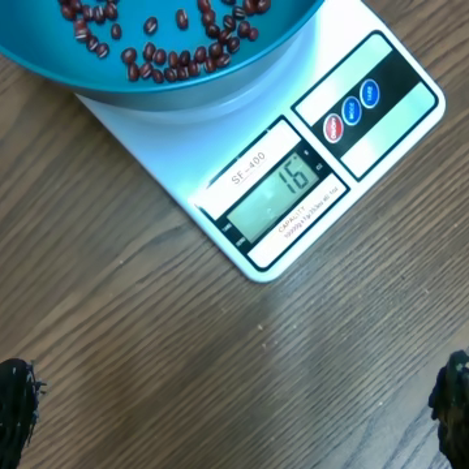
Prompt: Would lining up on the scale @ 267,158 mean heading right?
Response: Yep.

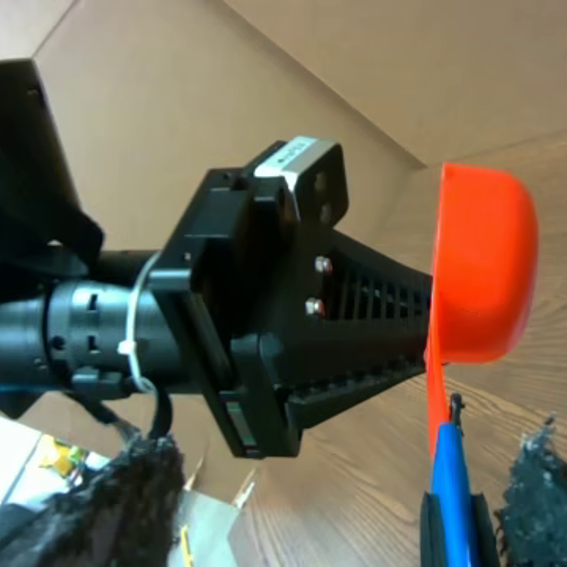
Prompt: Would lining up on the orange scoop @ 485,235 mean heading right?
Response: Yep.

